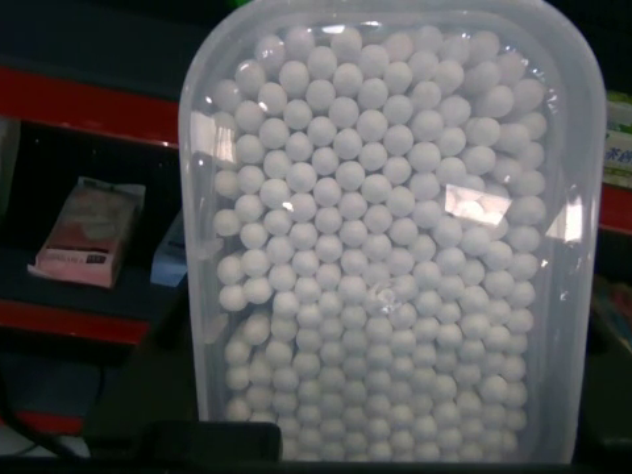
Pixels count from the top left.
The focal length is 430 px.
How far back is the spot at (8, 379) relative to the spot at (99, 219), as seen by the camera? (in centimetres) Use a full sentence. -> In this image, the spot at (8, 379) is behind the spot at (99, 219) by roughly 17.7cm.
what is distance of the spot at (9, 263) to the camera
(in centimetres) Use a full sentence. -> The z-distance from the camera to the spot at (9, 263) is 69.2cm.
Which sits further from the lens, the spot at (100, 127) or the spot at (17, 279)? Use a full sentence. -> Of the spot at (17, 279) and the spot at (100, 127), the more distant from the viewpoint is the spot at (17, 279).
Which one is more in the foreground, the spot at (26, 38) or the spot at (107, 360)? Use a full sentence. -> In the comparison between the spot at (26, 38) and the spot at (107, 360), the closer to the camera is the spot at (26, 38).
Measure the spot at (17, 279) to the spot at (9, 263), straight line. (in centimetres) Use a full sentence. -> The actual distance between the spot at (17, 279) and the spot at (9, 263) is close to 3.8cm.
